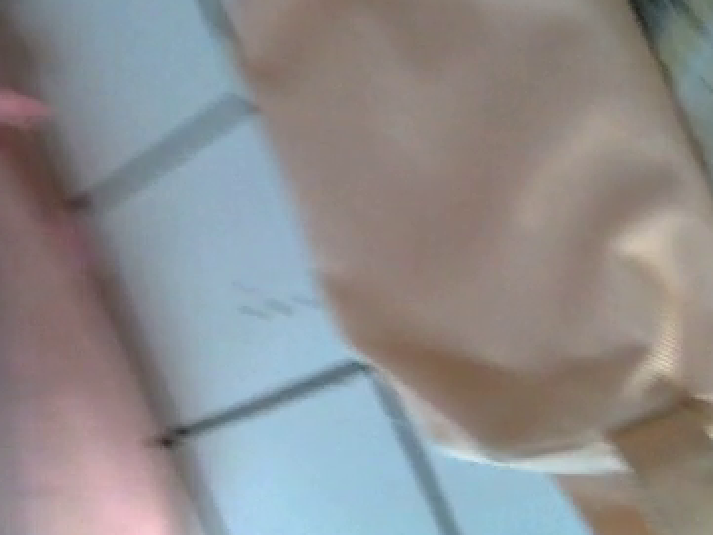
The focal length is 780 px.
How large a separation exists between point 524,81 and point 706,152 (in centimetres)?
4.7

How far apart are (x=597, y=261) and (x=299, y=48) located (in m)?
0.114

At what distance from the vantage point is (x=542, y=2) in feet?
0.648

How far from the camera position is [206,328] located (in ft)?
0.979

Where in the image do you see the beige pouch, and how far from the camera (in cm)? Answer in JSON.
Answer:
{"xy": [478, 141], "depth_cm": 21.4}

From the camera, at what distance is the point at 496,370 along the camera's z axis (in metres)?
0.213

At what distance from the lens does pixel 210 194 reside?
0.287 m

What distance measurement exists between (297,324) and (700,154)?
0.476 ft

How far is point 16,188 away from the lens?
0.945ft

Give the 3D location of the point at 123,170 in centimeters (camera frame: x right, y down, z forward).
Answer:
(-9.3, -3.8, 30.4)

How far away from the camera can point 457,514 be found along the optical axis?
26.2cm

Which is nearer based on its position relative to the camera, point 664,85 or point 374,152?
point 664,85

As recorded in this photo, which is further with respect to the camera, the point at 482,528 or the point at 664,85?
the point at 482,528

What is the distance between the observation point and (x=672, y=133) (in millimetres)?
185

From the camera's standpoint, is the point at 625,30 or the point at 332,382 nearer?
the point at 625,30

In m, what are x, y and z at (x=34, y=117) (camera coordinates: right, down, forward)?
(-0.135, -0.063, 0.316)

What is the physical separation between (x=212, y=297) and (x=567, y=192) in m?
0.147

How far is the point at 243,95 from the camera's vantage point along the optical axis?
0.895ft
